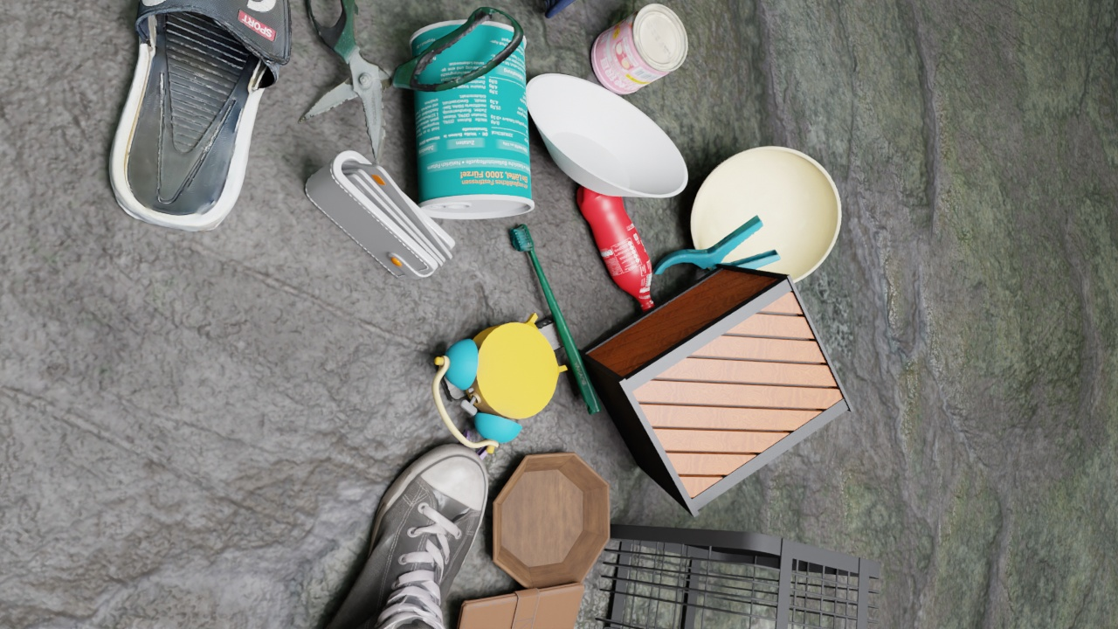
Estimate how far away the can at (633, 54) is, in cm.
79.3
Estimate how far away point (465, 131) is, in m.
0.635
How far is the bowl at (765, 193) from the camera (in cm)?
84.9
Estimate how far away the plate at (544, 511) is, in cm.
74.5
